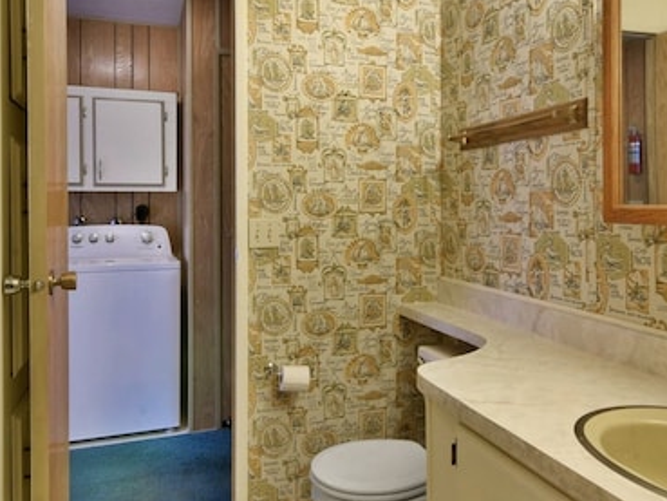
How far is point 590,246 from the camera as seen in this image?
1548mm

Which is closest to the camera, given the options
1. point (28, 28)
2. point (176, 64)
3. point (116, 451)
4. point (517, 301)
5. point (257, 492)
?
point (28, 28)

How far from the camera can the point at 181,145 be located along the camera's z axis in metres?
3.71

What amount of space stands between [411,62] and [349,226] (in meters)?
0.74

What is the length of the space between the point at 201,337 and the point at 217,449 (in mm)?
577

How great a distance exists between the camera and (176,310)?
311cm

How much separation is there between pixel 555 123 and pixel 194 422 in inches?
97.7

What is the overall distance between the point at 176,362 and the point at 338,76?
6.03ft

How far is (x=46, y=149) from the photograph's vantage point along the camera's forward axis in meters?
1.35

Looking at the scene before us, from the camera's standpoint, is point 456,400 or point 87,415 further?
point 87,415

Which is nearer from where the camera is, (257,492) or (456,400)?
(456,400)

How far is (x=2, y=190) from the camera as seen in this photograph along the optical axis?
1346mm

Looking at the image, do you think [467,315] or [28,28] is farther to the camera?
[467,315]

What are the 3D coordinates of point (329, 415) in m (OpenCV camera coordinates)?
(-0.01, 0.65, 2.27)

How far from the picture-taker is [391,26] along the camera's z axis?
7.27ft

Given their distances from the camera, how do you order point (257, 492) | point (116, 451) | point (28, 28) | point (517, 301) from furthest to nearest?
point (116, 451) → point (257, 492) → point (517, 301) → point (28, 28)

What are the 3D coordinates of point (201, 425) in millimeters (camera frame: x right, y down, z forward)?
(-726, 962, 3190)

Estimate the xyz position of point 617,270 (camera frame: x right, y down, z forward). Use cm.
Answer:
(75, 5, 146)

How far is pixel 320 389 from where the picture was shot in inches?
88.9

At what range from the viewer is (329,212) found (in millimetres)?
2199

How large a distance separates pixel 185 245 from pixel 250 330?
1.36 m

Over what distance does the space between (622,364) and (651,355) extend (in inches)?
3.5

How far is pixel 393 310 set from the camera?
2.31 meters
